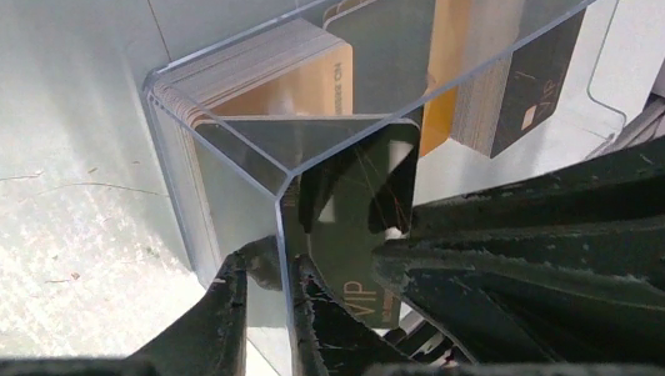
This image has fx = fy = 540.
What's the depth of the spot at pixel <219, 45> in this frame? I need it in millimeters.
The spot at pixel <219, 45> is at a depth of 152 mm.
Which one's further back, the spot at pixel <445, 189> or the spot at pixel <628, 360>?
For the spot at pixel <445, 189> versus the spot at pixel <628, 360>, the deeper object is the spot at pixel <445, 189>.
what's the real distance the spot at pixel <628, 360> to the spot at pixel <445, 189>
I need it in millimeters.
The direct distance between the spot at pixel <628, 360> and the spot at pixel <445, 189> works out to 207 mm.
